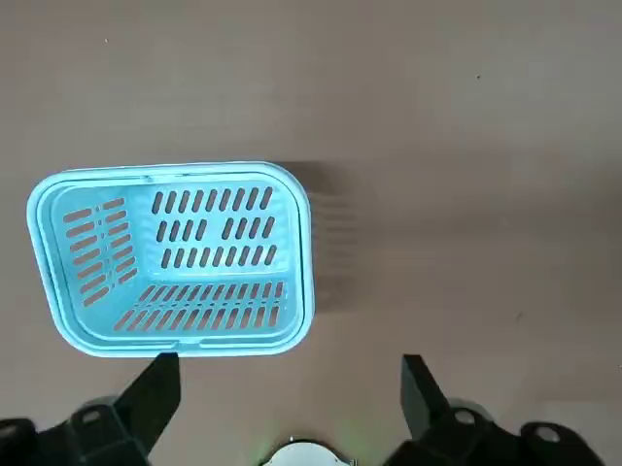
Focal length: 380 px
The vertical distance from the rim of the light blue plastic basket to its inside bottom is 179 mm.
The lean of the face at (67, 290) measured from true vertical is 12°.
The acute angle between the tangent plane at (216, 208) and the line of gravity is 87°.
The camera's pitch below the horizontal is 74°.
